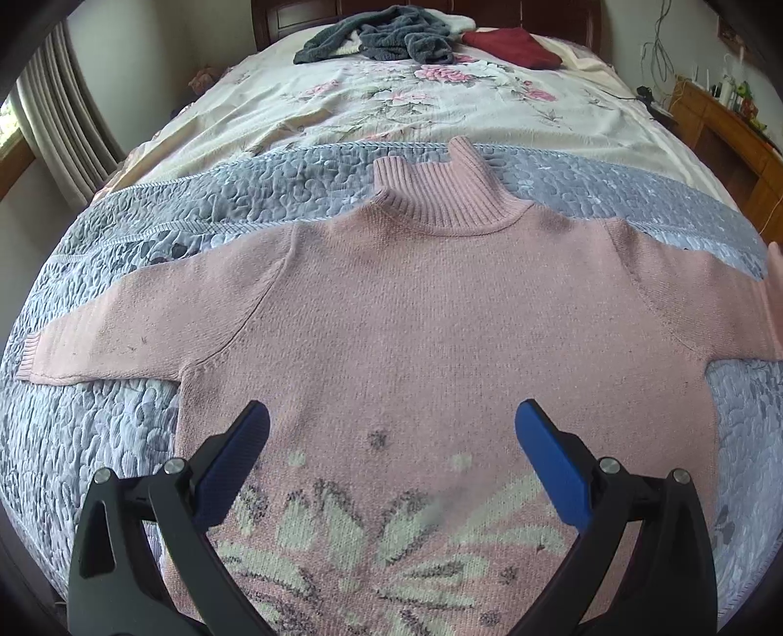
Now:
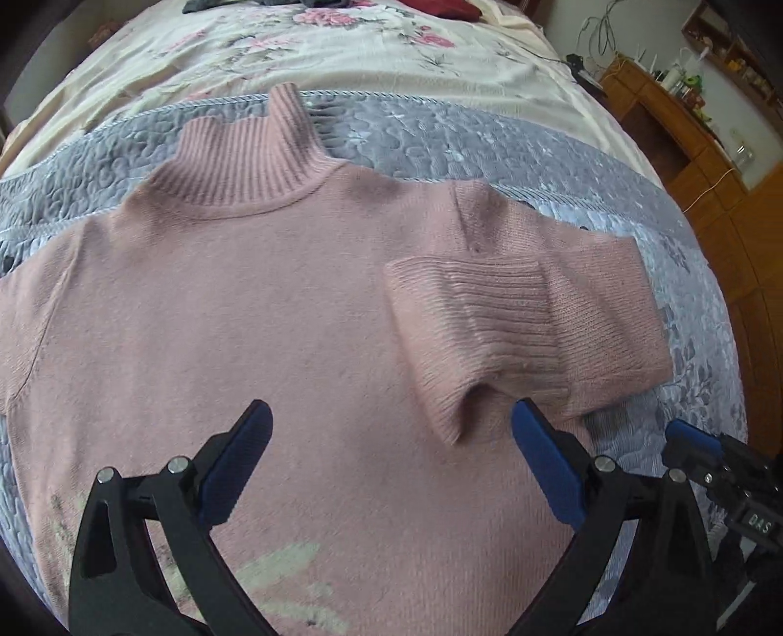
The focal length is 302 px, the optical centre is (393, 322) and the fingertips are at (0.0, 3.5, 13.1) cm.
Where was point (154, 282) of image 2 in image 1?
[393, 277]
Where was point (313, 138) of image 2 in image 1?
[498, 183]
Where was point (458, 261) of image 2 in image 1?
[619, 273]
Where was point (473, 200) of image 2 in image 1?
[619, 232]
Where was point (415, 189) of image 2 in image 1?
[579, 224]
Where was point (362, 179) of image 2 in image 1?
[547, 216]
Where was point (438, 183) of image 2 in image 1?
[591, 220]
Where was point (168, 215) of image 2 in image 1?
[400, 228]
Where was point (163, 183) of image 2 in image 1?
[393, 201]
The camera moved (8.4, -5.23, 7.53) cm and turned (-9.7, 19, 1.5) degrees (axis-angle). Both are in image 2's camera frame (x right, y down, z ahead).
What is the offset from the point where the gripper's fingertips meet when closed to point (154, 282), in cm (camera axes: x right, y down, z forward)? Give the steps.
Match in image 1: (393, 277)
Lens distortion: too large to triangulate
Depth by eye ≈ 15.9 cm
Right of the camera ≈ -16.5 cm
Down from the camera ≈ -2.7 cm
Offset = (right, down, depth) - fingertips = (-16.5, -2.7, 15.9) - (0.0, 3.5, 13.1) = (-16.5, -6.2, 2.8) cm
Between the fingers? no
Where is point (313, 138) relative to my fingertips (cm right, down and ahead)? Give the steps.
Match in image 1: (498, 183)
Lens distortion: too large to triangulate
Depth by eye ≈ 22.4 cm
Right of the camera ≈ -7.0 cm
Down from the camera ≈ -16.2 cm
Offset = (right, down, depth) - fingertips = (-7.0, -16.2, 22.4) - (0.0, 3.5, 13.1) = (-7.0, -19.7, 9.3) cm
Between the fingers? no
